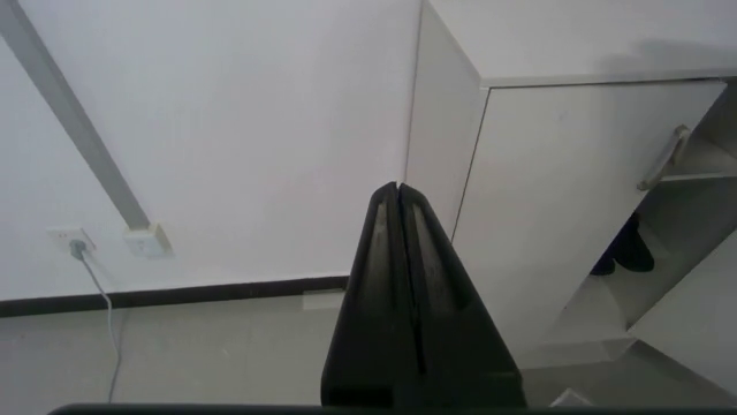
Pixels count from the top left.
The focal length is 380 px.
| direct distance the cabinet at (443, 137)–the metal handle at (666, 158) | 24.4 cm |
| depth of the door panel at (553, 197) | 44.6 cm |
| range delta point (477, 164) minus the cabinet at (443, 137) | -7.2 cm |
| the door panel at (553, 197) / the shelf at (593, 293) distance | 60.4 cm |
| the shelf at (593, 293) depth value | 90.7 cm |
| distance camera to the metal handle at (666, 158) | 41.5 cm |
